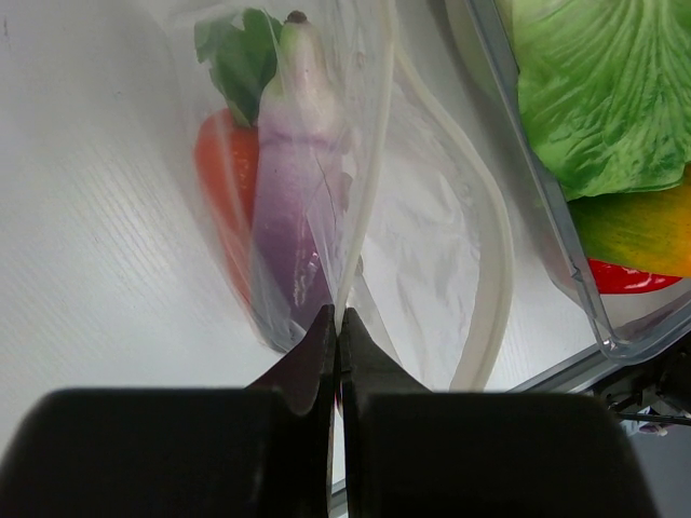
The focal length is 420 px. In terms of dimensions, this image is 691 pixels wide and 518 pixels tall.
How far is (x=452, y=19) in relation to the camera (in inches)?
8.57

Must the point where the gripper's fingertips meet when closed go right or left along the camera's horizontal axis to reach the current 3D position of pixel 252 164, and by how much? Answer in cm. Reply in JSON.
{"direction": "left", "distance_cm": 5.0}

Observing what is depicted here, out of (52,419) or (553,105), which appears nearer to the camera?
(52,419)

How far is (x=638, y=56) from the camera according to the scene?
0.177 m

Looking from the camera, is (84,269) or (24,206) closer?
(24,206)

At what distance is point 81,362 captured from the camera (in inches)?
10.39

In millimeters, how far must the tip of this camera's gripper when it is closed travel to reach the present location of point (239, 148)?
128

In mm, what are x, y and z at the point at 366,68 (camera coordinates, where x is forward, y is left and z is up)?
(239, -11, 111)

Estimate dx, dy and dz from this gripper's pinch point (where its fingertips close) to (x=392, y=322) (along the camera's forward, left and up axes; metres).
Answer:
(0.172, -0.036, -0.026)

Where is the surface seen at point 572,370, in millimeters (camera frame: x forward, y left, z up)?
(411, -222, -106)

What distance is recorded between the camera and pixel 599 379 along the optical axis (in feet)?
1.402

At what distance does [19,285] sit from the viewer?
0.777ft

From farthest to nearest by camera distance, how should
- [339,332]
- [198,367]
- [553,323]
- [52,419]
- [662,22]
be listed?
[553,323]
[198,367]
[662,22]
[339,332]
[52,419]

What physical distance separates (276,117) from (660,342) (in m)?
0.303

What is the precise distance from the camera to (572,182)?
20.3cm

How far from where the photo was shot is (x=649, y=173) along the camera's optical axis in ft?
0.665

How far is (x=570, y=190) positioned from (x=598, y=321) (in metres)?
0.100

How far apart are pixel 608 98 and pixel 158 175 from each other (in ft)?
0.751

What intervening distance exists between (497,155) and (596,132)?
107 mm

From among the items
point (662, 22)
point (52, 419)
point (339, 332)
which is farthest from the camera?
point (662, 22)

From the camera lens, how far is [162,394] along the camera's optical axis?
34mm

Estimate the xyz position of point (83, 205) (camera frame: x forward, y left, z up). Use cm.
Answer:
(23.1, 14.6, 3.2)

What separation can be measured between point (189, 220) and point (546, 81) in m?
0.202

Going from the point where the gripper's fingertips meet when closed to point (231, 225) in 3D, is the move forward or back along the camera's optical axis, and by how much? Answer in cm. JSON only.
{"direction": "forward", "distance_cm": 10.1}

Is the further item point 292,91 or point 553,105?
point 292,91

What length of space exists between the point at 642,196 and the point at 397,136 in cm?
14.1

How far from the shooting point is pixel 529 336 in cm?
37.5
